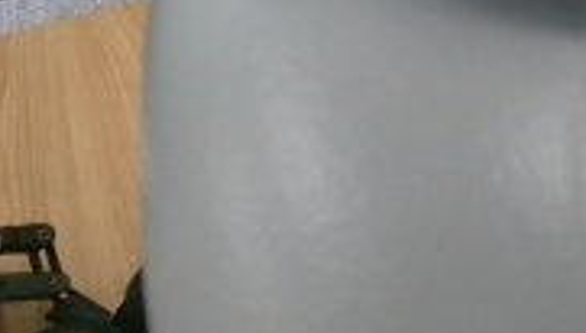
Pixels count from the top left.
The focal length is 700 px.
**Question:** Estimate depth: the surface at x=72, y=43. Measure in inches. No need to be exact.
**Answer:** 20

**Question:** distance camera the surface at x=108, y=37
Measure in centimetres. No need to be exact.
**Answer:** 50

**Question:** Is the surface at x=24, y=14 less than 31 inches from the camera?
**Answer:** no

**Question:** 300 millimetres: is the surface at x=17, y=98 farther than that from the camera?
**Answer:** yes

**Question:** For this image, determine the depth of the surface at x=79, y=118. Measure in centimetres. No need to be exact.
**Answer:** 45

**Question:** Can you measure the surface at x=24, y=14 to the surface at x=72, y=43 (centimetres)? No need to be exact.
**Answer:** 108

